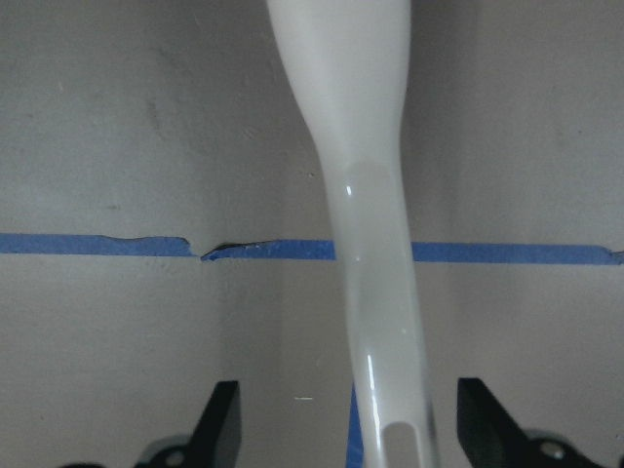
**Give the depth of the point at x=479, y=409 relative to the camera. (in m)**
about 0.129 meters

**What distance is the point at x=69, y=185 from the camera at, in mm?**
about 193 millimeters

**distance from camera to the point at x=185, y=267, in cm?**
about 21.0 centimeters

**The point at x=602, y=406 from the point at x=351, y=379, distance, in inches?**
about 5.6 inches

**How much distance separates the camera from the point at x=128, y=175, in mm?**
about 191 millimeters

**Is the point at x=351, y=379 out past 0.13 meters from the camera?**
yep

